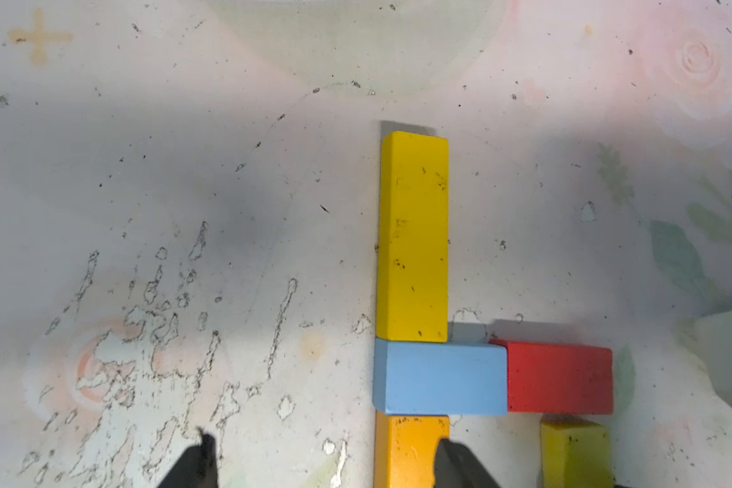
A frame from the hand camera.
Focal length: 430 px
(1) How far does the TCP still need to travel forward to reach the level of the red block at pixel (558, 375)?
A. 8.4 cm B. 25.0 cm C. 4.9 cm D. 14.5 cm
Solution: A
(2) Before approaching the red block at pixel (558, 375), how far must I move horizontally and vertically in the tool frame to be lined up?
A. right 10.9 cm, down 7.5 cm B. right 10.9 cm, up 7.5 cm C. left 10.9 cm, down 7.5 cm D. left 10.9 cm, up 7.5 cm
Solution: A
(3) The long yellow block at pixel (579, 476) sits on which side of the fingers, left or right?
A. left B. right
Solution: B
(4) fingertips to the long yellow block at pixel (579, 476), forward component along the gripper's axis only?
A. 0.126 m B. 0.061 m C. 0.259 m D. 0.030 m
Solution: B
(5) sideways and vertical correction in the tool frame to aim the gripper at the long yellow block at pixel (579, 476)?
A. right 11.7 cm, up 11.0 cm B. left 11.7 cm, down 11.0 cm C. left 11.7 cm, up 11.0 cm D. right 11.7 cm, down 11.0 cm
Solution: D
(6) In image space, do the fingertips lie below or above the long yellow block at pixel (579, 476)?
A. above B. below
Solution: A
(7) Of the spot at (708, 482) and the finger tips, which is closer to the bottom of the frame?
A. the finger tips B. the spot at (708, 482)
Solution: B
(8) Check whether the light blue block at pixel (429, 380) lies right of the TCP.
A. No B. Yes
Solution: B
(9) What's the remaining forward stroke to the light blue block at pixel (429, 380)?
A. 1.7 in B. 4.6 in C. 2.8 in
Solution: C
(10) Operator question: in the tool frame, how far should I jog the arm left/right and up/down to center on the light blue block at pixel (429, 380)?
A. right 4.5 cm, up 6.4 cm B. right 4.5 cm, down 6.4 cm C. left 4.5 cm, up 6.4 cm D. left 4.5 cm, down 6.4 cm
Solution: B
